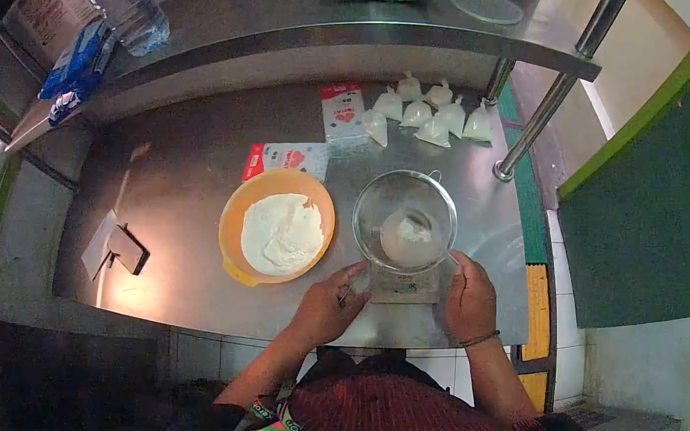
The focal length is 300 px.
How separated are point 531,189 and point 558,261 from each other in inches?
16.83

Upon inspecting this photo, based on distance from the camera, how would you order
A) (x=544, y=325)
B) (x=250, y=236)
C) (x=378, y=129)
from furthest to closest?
(x=544, y=325), (x=378, y=129), (x=250, y=236)

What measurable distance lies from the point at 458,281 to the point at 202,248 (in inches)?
23.34

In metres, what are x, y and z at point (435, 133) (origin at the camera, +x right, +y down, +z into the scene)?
(0.209, -0.196, 0.666)

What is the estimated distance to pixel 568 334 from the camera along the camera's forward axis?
3.637 feet

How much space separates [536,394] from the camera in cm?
105.0

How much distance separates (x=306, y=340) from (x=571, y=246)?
1488 mm

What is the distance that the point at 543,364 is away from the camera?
3.626ft

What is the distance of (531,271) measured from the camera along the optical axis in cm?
126.7

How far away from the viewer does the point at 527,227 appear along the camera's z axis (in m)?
1.36

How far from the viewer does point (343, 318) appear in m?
0.44

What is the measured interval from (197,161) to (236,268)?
0.40 meters

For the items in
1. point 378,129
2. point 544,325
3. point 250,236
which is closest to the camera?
point 250,236

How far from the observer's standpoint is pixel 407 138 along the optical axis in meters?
0.70

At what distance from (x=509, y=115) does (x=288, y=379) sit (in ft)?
6.31

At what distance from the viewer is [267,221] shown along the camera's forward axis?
607 millimetres

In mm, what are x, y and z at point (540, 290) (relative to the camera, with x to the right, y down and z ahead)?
(962, 352, 1220)

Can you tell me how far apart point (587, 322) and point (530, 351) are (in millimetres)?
366

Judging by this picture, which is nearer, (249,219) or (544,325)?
(249,219)

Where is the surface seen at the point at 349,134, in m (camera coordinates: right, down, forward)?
(0.009, -0.195, 0.708)

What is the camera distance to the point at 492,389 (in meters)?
0.34

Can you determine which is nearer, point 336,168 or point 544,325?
point 336,168
